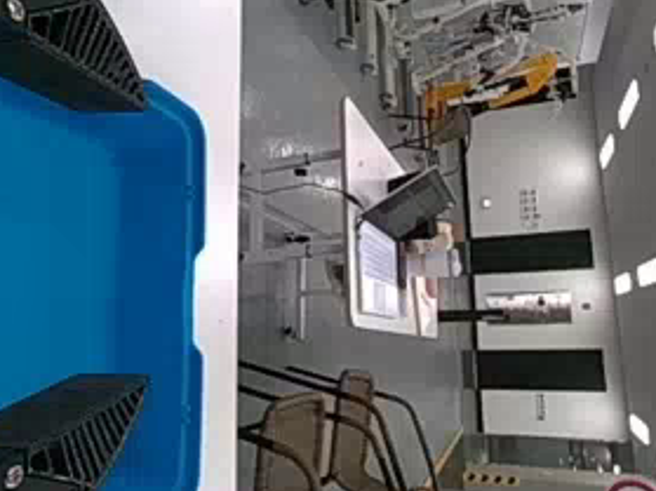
Say the depth of the spot at pixel x=353, y=90. Answer in m. Leave out the unit. 3.75
Range to the spot at pixel x=360, y=156 in m? Leave out the unit. 1.38
Measured from the camera, is the spot at pixel x=525, y=381 farther than the spot at pixel x=125, y=327? yes
